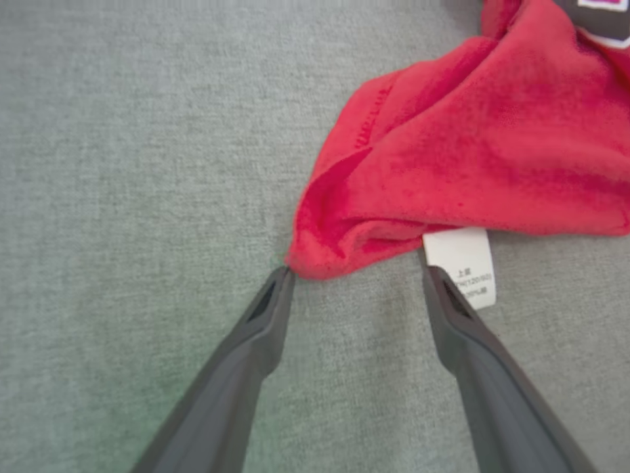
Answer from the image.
the white care label near (462, 263) depth (from camera)	4.3 in
est. distance the white care label near (462, 263) to the spot at pixel (35, 157)	5.6 in
the spot at pixel (339, 331) ↔ the spot at pixel (524, 262) distance	3.2 in
distance from the spot at pixel (541, 221) to the spot at pixel (4, 359)	6.8 in
farthest of the spot at pixel (4, 359) and the spot at pixel (524, 262)	the spot at pixel (524, 262)
sensor-to-spot at pixel (541, 221) distance	4.6 in
lens-to-spot at pixel (162, 328) distance	3.9 in
